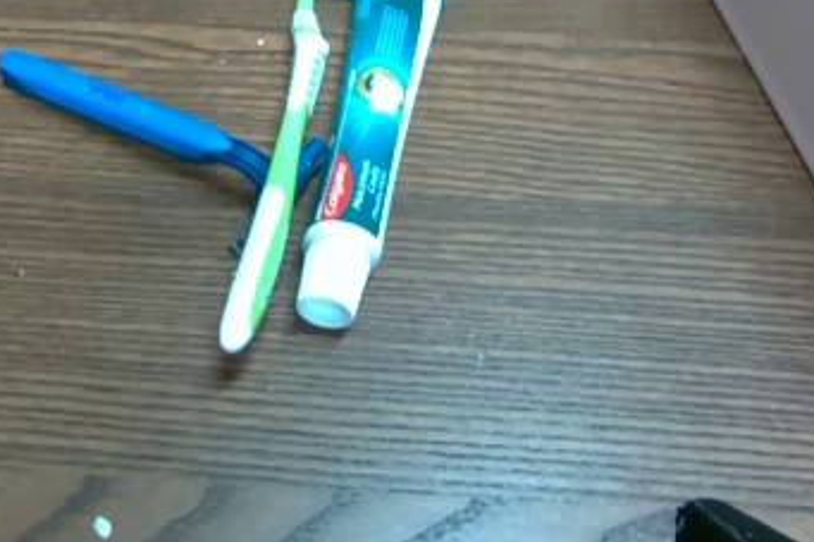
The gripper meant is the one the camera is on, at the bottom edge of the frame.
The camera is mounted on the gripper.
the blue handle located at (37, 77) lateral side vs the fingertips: Left
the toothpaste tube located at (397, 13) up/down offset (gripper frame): 3.0 centimeters up
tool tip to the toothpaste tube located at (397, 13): 20.1 centimeters
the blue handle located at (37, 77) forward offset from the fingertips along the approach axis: 17.5 centimeters
